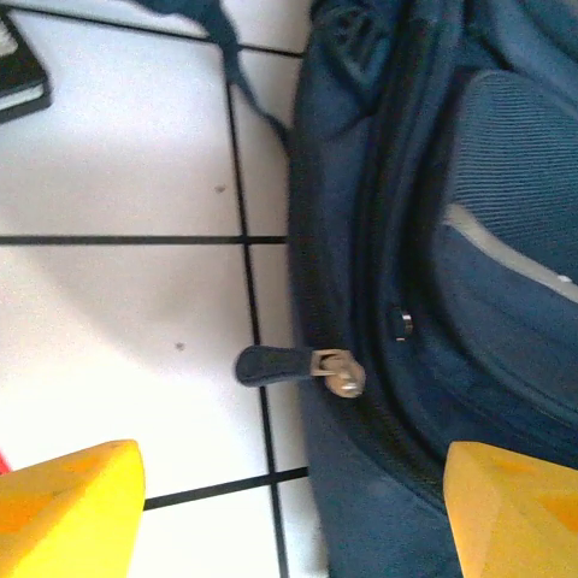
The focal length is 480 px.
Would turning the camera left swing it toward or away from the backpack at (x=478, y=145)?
away from
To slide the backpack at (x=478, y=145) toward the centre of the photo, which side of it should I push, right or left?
right
